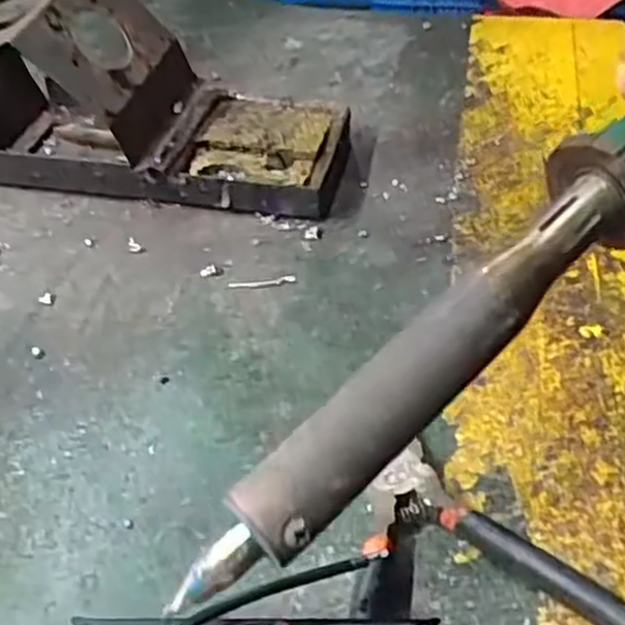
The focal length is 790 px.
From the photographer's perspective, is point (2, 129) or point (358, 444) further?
point (2, 129)

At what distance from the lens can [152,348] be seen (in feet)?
0.98

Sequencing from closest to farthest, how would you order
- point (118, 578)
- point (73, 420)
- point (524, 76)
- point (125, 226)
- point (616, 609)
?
point (616, 609) < point (118, 578) < point (73, 420) < point (125, 226) < point (524, 76)

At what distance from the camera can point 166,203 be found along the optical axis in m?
0.36

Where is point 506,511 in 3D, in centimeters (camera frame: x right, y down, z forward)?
(6.0, 6.2, 24.4)

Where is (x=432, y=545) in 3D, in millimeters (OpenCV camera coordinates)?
(36, 70, 236)

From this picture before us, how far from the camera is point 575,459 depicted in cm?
25.4

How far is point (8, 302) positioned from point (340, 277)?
0.13 m

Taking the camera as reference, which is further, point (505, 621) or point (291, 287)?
point (291, 287)

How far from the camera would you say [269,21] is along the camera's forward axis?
0.49 meters

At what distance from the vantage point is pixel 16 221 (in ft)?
1.17

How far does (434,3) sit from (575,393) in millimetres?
1340

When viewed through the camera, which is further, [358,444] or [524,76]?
[524,76]

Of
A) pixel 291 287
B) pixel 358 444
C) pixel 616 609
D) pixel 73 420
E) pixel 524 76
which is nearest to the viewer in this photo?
pixel 358 444

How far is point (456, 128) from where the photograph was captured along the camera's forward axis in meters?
0.39

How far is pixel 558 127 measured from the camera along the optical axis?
39.1 cm

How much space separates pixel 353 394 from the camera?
174 millimetres

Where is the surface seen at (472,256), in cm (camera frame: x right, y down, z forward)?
(6.7, -2.3, 32.9)

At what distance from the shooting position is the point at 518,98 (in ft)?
1.35

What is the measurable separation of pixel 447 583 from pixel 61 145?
27.9 cm

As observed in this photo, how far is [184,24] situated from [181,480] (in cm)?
31.0

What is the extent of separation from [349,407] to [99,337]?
0.16m

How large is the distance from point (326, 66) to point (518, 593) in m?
0.31
